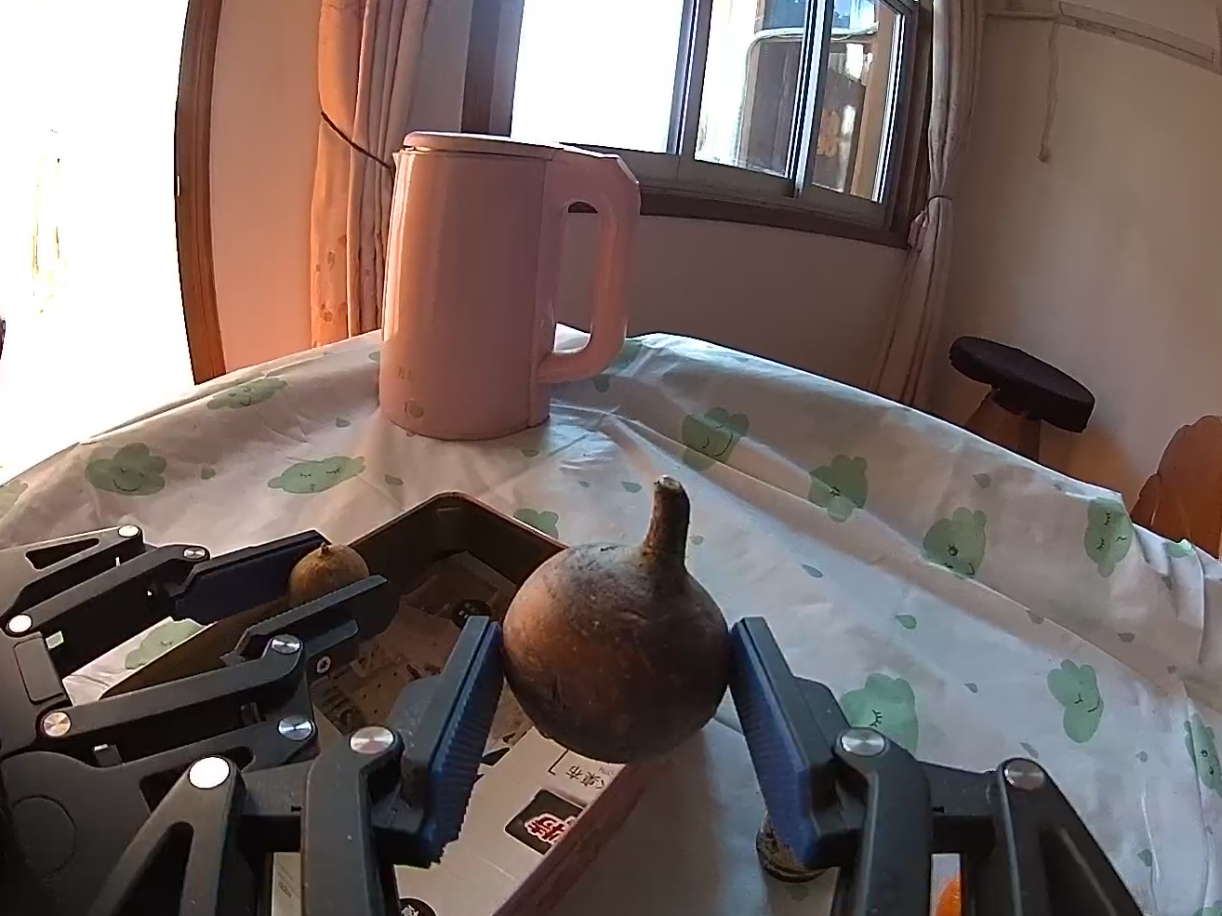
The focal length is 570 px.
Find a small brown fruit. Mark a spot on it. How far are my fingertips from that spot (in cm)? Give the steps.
Where the fingertips would meet: at (616, 640), depth ≈ 12.9 cm
Small brown fruit: at (613, 641), depth ≈ 9.9 cm
Forward = object depth − fingertip depth = 9.9 − 12.9 = -3.0 cm
Right of the fingertips ≈ -0.1 cm
Down from the fingertips ≈ -0.8 cm
Total distance = √(forward² + right² + down²) = √((-3.0)² + (-0.1)² + (-0.8)²) = 3.1 cm
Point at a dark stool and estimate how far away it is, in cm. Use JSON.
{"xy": [1031, 393], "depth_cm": 150.6}
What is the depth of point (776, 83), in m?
1.384
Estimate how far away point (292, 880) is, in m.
0.133
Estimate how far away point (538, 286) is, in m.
0.378
